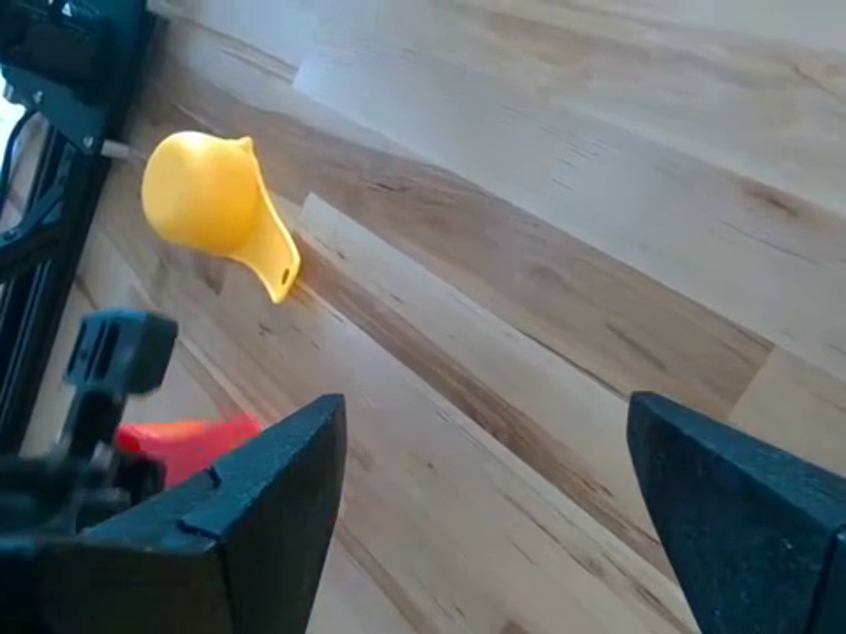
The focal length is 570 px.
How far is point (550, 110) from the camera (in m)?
0.232
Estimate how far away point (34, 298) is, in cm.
46.5
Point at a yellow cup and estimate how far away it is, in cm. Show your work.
Position in the image: (207, 201)
Edge pixels: (204, 251), (257, 159)
Size in the image = √((257 − 204)² + (251 − 159)²) = 106 px
True size ≈ 6.2 cm
Distance from the camera = focal length × true size / size in the image = 570 × 6.2 / 106 = 33.3 cm
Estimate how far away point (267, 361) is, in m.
0.324
